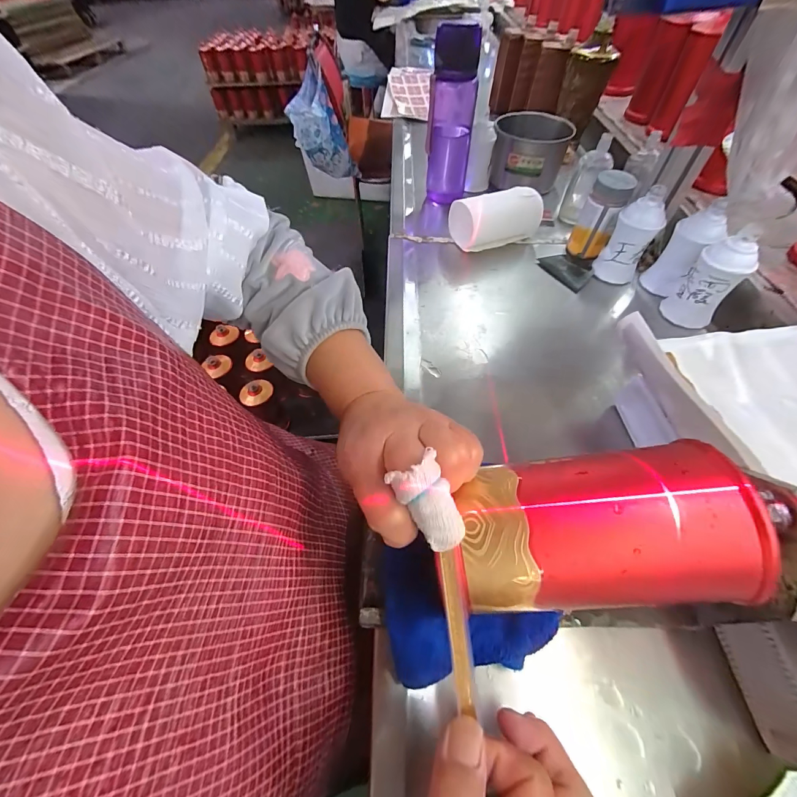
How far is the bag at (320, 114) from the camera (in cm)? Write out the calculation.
Edge pixels: (309, 51), (353, 177)
Real size ≈ 44.9 cm
Size in pixels = √((353 - 309)² + (177 - 51)²) = 133 px
Focal length ≈ 350 px
Distance from the camera = focal length · real size / size in pixels = 350 · 44.9 / 133 = 118.2 cm
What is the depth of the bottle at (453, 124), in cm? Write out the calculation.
Edge pixels: (459, 22), (444, 204)
Real size ≈ 29.9 cm
Size in pixels = √((459 - 444)² + (204 - 22)²) = 183 px
Distance from the camera = focal length · real size / size in pixels = 350 · 29.9 / 183 = 57.2 cm
